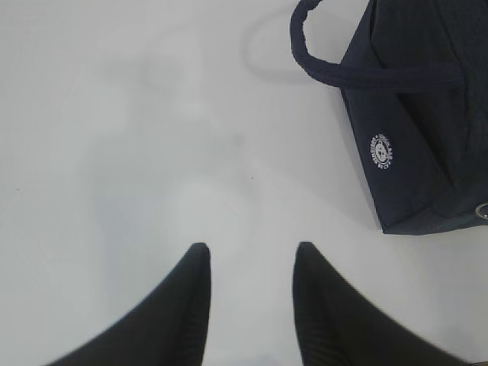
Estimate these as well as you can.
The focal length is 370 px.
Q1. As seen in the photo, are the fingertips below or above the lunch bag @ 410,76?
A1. below

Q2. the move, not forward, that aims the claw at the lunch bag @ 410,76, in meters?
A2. right 0.106 metres, up 0.041 metres

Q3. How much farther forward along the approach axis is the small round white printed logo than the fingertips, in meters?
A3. 0.246 metres

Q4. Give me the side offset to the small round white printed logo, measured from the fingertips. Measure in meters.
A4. right 0.127 metres

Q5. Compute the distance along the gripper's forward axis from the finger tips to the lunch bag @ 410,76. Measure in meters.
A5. 0.153 metres

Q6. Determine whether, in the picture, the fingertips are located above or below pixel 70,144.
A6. below

